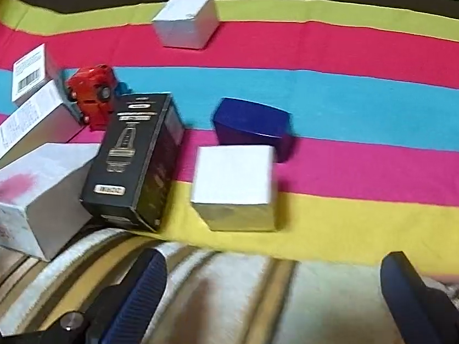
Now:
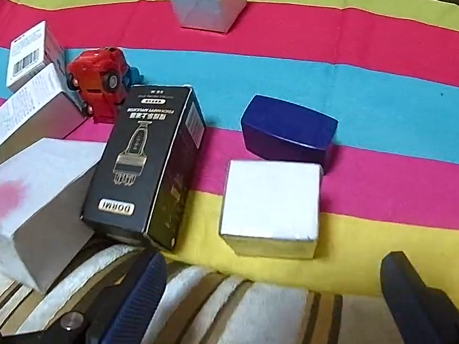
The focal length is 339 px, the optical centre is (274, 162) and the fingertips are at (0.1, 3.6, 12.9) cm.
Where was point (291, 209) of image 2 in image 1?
[248, 182]
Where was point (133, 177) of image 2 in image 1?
[123, 166]
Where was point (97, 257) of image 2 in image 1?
[93, 236]
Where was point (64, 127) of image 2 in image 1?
[64, 134]
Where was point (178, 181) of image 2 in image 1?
[161, 171]
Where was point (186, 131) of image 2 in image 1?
[167, 130]
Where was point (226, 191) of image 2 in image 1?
[197, 171]
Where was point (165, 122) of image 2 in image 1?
[150, 122]
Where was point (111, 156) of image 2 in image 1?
[105, 151]
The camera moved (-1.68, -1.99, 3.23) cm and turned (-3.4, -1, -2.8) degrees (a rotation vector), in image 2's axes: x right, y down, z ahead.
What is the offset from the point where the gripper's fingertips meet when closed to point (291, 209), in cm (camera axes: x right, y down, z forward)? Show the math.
Match in image 1: (248, 182)
Lens distortion: small
Corrected for the turn = (248, 182) rotated by (3.4, 1, 2.8) degrees = (254, 161)
Shift in y = 161 - 209 = -48 px
Pixels from centre = 161 - 162 = -1 px
Depth = (focal length × move down - pixels from centre × move ahead) / shift = (339 × (-1.99) - (-1) × 3.23) / (-48) = (-674.61 - (-3.23)) / (-48) = -671.38 / (-48) = 14.0 cm
Right of the camera = (x - centre x) × depth / focal length = (291 - 274) × 14.0 / 339 = 0.7 cm
Down from the camera = (y - centre y) × depth / focal length = (209 - 162) × 14.0 / 339 = 1.9 cm
Offset = (right, down, depth) - fingertips = (0.7, 1.9, 14.0) - (0.1, 3.6, 12.9) = (0.6, -1.7, 1.1) cm
Between the fingers? maybe
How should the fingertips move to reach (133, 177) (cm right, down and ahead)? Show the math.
Match in image 1: (123, 166)
Lens distortion: large, but it mostly cancels out here
Corrected for the turn = (123, 166) rotated by (3.4, 1, 2.8) degrees = (130, 139)
Shift in y = 139 - 177 = -38 px
Pixels from centre = 139 - 162 = -23 px
Depth = (focal length × move down - pixels from centre × move ahead) / shift = (339 × (-1.99) - (-23) × 3.23) / (-38) = (-674.61 - (-74.29)) / (-38) = -600.32 / (-38) = 15.8 cm
Right of the camera ≈ -7.0 cm
Down from the camera ≈ 0.7 cm
Offset = (right, down, depth) - fingertips = (-7.0, 0.7, 15.8) - (0.1, 3.6, 12.9) = (-7.1, -2.9, 2.9) cm
Between the fingers? no
